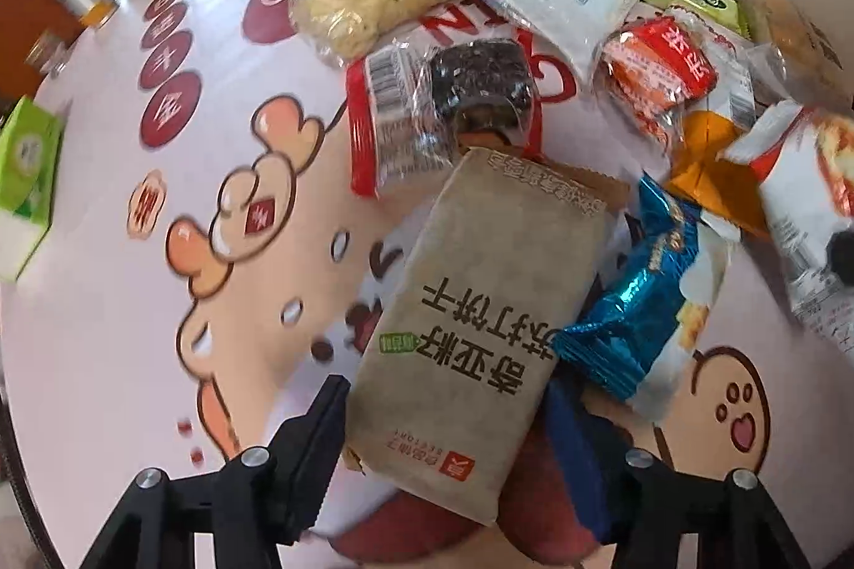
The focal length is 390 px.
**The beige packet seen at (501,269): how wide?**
I'd say 5.2 centimetres.

